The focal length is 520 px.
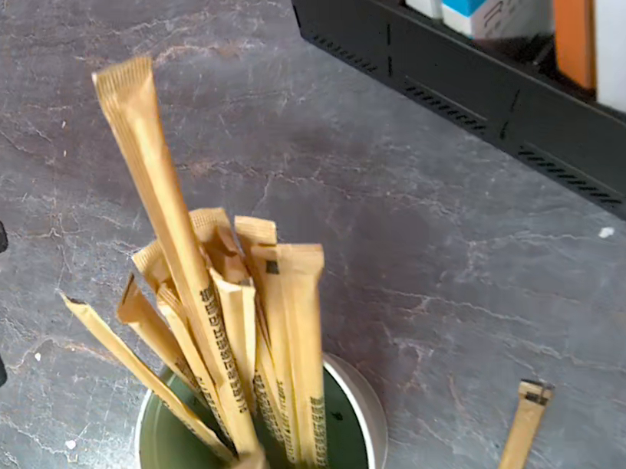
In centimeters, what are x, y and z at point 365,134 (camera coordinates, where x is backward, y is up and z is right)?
(-41.5, 6.8, 3.3)

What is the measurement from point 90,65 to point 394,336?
0.358 meters

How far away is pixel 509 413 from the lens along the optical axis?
35.7cm

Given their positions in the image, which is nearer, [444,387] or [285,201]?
[444,387]

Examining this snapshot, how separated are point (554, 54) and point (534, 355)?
0.161 metres

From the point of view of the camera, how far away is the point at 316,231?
0.402 meters

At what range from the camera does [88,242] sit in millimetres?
431

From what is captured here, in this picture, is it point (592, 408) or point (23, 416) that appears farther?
point (23, 416)

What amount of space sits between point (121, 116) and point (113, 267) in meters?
0.294

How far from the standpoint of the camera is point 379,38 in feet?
1.215

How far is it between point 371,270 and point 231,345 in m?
0.195

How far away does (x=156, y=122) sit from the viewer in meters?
0.160

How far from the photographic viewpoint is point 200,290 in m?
0.187

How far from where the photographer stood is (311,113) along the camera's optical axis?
16.77 inches

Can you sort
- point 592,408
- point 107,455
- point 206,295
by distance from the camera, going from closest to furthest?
point 206,295, point 592,408, point 107,455

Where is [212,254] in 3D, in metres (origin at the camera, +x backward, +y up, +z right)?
(-0.186, -0.006, -0.037)

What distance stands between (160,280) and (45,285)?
296mm

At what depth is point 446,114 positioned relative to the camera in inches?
15.84

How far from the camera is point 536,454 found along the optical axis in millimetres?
349

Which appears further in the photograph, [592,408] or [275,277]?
[592,408]

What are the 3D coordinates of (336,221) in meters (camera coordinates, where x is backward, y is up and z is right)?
(-0.402, 0.009, 0.012)

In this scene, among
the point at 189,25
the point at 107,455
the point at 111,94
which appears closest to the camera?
the point at 111,94

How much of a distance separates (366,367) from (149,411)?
0.582 feet
